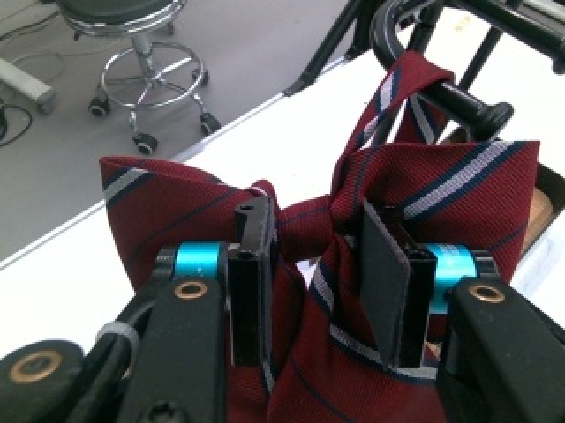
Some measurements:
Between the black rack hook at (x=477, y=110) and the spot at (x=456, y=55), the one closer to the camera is the black rack hook at (x=477, y=110).
